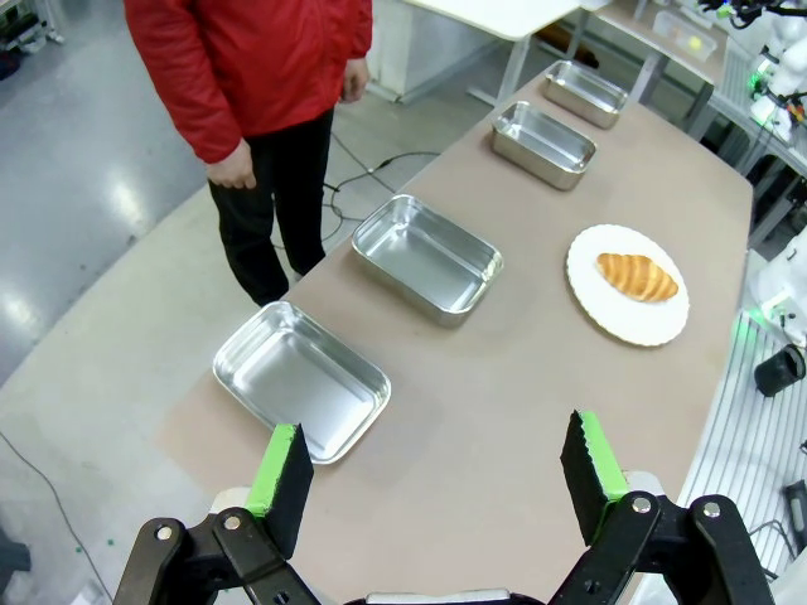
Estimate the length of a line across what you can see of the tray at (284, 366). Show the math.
Actual size ≈ 13.0 cm
Edges: (266, 424), (334, 337)
Size in the image = √((334 - 266)² + (424 - 337)²) = 110 px
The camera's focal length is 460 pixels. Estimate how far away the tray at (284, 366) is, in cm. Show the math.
Depth = focal length × actual size / size in the image = 460 × 13.0 / 110 = 54.4 cm
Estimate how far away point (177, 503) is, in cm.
122.2
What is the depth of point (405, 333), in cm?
59.1
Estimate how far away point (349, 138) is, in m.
2.071
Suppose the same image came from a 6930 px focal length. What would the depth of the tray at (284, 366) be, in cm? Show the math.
Depth = focal length × actual size / size in the image = 6930 × 13.0 / 110 = 819.0 cm
